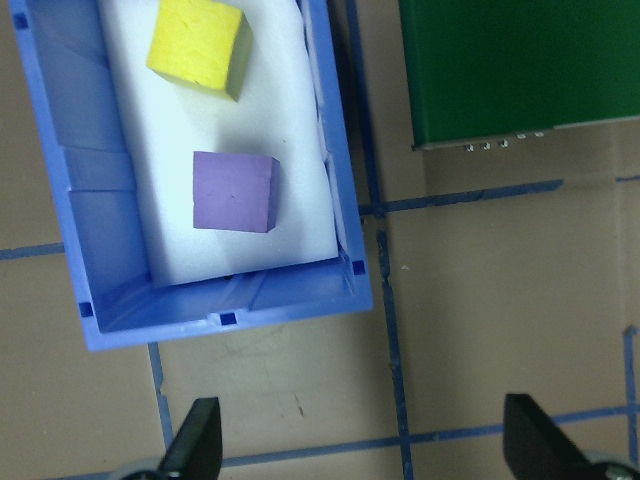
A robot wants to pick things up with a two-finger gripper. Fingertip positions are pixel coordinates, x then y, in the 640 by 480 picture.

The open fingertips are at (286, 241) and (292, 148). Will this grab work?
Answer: No

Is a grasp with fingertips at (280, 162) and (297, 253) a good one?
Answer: No

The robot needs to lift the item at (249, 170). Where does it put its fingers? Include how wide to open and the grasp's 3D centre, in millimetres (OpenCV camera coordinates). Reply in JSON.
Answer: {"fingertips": [[189, 189], [285, 195]], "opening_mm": 81, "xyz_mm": [-73, -40, 388]}

